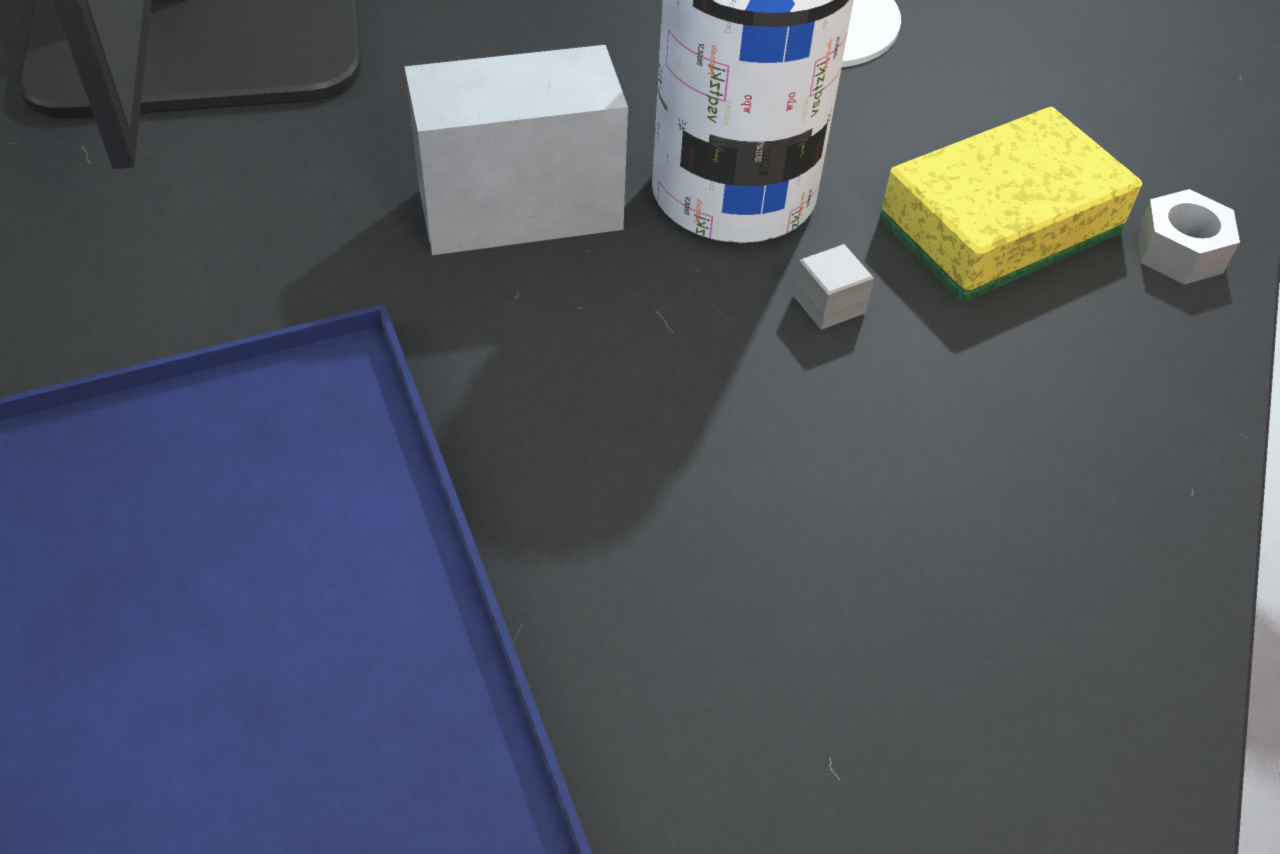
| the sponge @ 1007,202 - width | 7.1cm |
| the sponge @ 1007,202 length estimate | 10.5cm |
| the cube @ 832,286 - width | 3.4cm |
